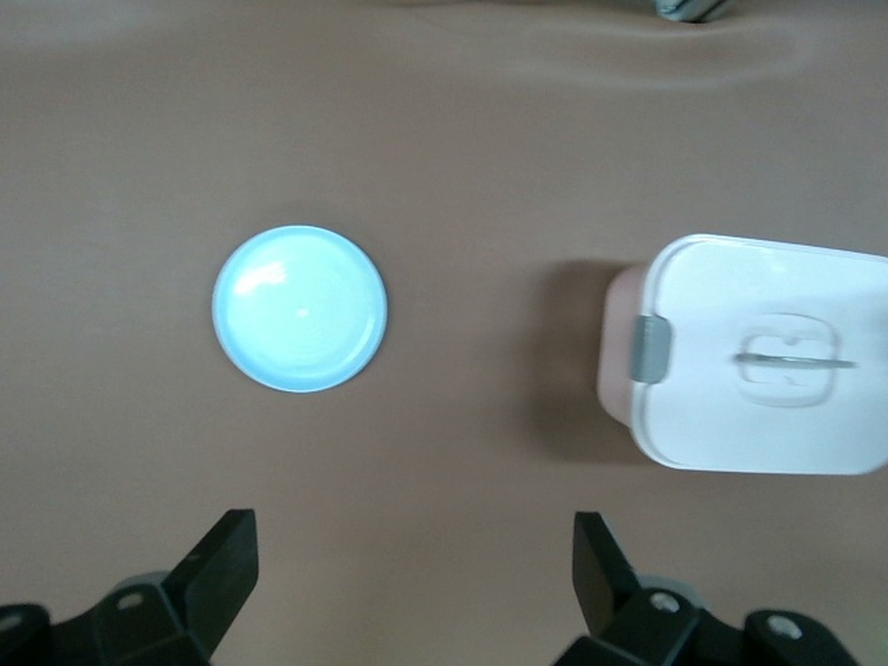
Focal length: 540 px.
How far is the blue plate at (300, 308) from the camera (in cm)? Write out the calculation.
True span ≈ 18.9 cm
Opposite edges: (212, 309), (386, 309)
Span in pixels = 386 - 212 = 174 px
Depth = focal length * true span / span in pixels = 540 * 18.9 / 174 = 58.7 cm
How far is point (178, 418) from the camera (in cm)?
60.1
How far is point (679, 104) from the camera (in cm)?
67.1
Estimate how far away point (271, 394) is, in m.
0.616
